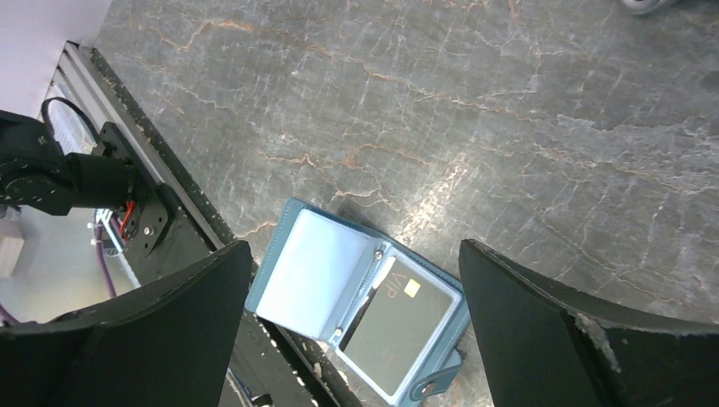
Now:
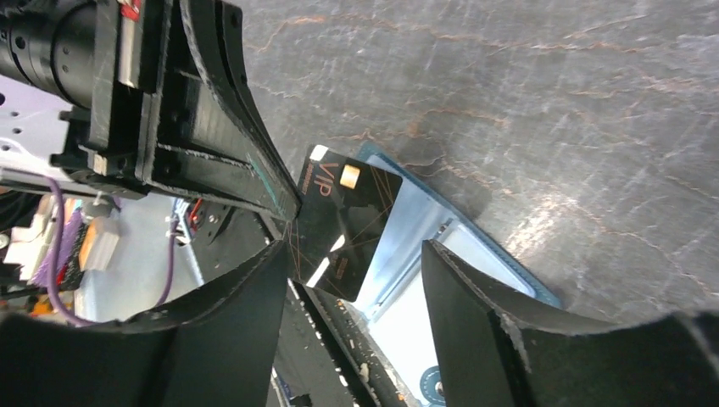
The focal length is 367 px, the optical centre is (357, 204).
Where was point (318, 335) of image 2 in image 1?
[273, 343]
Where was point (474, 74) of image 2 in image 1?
[403, 116]
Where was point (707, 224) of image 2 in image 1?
[569, 263]
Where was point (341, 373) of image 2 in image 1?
[298, 375]
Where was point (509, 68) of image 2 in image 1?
[433, 116]
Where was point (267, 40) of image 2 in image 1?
[188, 38]
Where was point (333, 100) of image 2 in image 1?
[270, 119]
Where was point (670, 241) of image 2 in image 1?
[547, 274]
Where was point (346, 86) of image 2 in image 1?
[282, 108]
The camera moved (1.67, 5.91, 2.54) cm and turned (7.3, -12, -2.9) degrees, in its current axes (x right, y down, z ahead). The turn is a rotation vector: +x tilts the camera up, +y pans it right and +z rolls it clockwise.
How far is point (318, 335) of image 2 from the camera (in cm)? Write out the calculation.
In image 1: (273, 343)
Lens distortion: small
With the camera's turn undone = (273, 343) rotated by (-7.3, 12, 2.9) degrees = (341, 392)
Disparity in y = 392 - 335 = 57 px
Pixels from centre = 392 - 204 = 188 px
Depth = (focal length * move down - pixels from centre * move ahead) / disparity = (367 * 5.91 - 188 * 2.54) / 57 = (2168.97 - 477.52) / 57 = 1691.45 / 57 = 29.7 cm
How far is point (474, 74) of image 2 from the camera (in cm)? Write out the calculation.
In image 1: (403, 116)
Lens distortion: small
With the camera's turn undone = (403, 116) rotated by (-7.3, 12, 2.9) degrees = (486, 166)
Disparity in y = 166 - 74 = 92 px
Pixels from centre = 166 - 204 = -38 px
Depth = (focal length * move down - pixels from centre * move ahead) / disparity = (367 * 5.91 - (-38) * 2.54) / 92 = (2168.97 - (-96.52)) / 92 = 2265.49 / 92 = 24.6 cm
